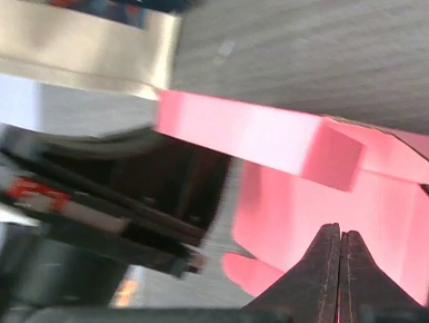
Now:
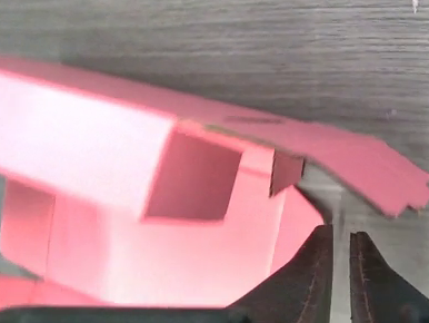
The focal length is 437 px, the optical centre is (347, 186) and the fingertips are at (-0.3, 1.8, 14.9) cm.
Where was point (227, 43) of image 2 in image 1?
[372, 84]
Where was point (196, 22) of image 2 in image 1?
[352, 72]
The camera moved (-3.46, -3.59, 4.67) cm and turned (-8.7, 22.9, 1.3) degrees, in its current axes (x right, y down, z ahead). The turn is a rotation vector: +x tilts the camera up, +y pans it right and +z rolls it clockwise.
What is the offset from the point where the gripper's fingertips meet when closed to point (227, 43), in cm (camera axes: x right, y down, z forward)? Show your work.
In image 1: (372, 84)
Lens distortion: small
Corrected for the turn = (372, 84) rotated by (8.7, -22.9, -1.3) degrees = (184, 3)
Parallax in x = 184 - 227 = -43 px
Pixels from centre = 184 - 347 = -163 px
Depth = (focal length · move right - pixels from centre · move ahead) / parallax = (437 · (-3.46) - (-163) · 4.67) / (-43) = (-1512.02 - (-761.21)) / (-43) = -750.81 / (-43) = 17.5 cm
Right of the camera = (x - centre x) · depth / focal length = (227 - 347) · 17.5 / 437 = -4.8 cm
Down from the camera = (y - centre y) · depth / focal length = (43 - 186) · 17.5 / 437 = -5.7 cm
Offset = (right, down, depth) - fingertips = (-4.8, -5.7, 17.5) - (-0.3, 1.8, 14.9) = (-4.5, -7.5, 2.6) cm
Between the fingers? no
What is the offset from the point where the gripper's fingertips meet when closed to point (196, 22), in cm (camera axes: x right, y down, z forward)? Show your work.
In image 1: (352, 72)
Lens distortion: small
Corrected for the turn = (352, 72) rotated by (8.7, -22.9, -1.3) degrees = (159, -14)
Parallax in x = 159 - 196 = -37 px
Pixels from centre = 159 - 347 = -188 px
Depth = (focal length · move right - pixels from centre · move ahead) / parallax = (437 · (-3.46) - (-188) · 4.67) / (-37) = (-1512.02 - (-877.96)) / (-37) = -634.06 / (-37) = 17.1 cm
Right of the camera = (x - centre x) · depth / focal length = (196 - 347) · 17.1 / 437 = -5.9 cm
Down from the camera = (y - centre y) · depth / focal length = (22 - 186) · 17.1 / 437 = -6.4 cm
Offset = (right, down, depth) - fingertips = (-5.9, -6.4, 17.1) - (-0.3, 1.8, 14.9) = (-5.6, -8.2, 2.2) cm
Between the fingers? no
